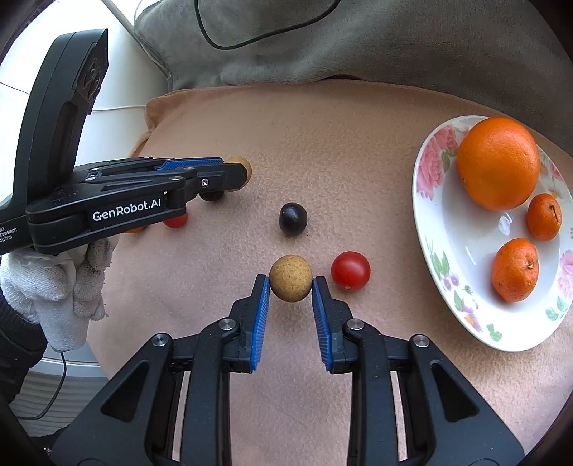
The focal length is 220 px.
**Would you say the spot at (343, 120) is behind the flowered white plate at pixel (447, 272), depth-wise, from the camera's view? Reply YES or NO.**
YES.

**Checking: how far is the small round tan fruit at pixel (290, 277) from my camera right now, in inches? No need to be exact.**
4 inches.

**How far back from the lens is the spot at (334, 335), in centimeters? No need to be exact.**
7 centimeters.

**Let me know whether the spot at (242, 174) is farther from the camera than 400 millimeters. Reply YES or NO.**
NO.

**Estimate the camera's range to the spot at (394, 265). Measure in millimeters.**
135 millimeters.

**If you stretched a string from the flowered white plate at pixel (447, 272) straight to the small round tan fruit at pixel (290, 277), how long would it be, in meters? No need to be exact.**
0.09 meters.

